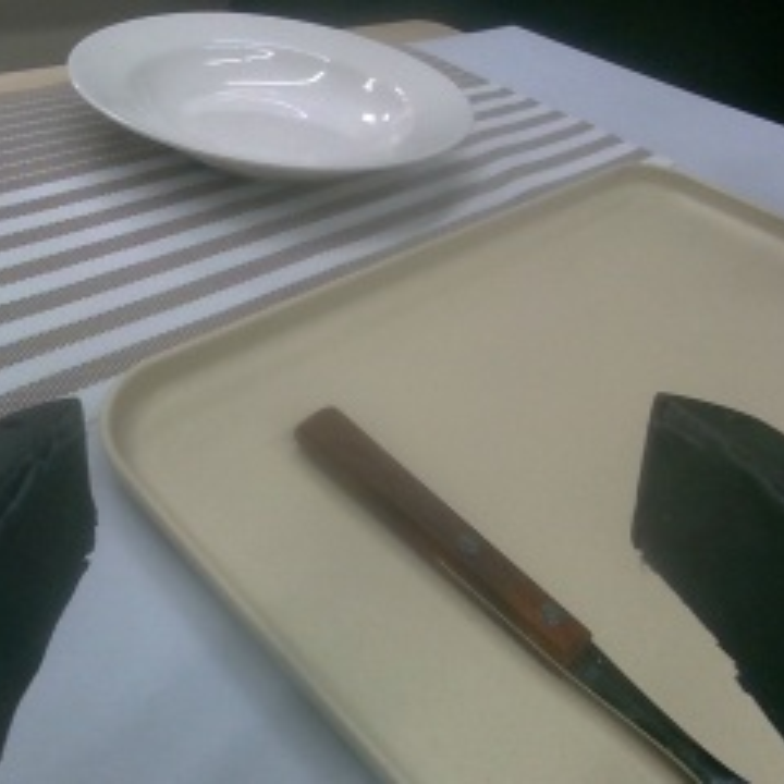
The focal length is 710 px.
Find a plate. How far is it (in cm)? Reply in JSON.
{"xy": [285, 99], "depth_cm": 43.0}
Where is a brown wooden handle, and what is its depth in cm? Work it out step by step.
Position in the image: (429, 527)
Edges: (309, 419), (575, 655)
Span in the image = sqrt((575 - 309)^2 + (655 - 419)^2) = 356 px
Actual span: about 9.8 cm
Distance from the camera = focal length * actual span / span in the image = 710 * 9.8 / 356 = 19.5 cm
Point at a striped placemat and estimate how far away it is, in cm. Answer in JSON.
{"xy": [50, 249], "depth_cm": 29.4}
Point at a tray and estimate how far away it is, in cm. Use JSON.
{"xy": [498, 347], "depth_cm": 27.9}
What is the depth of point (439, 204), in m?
0.370
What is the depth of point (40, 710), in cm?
16.1
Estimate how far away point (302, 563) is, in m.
0.195
